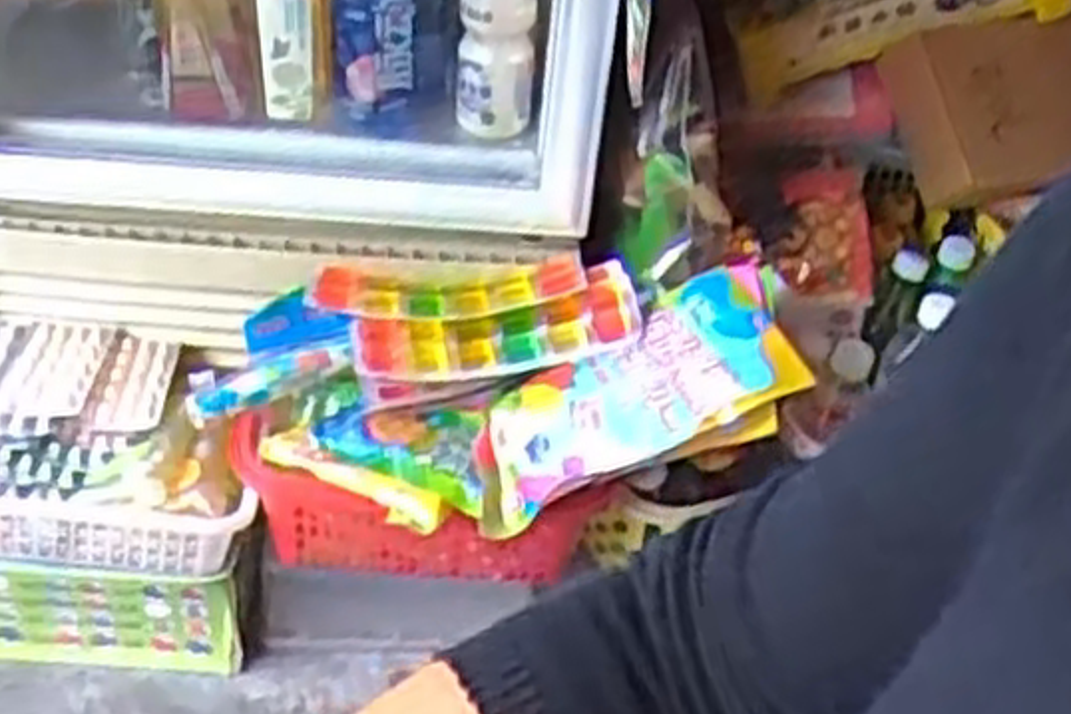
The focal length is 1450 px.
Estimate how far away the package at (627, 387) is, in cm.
101.5
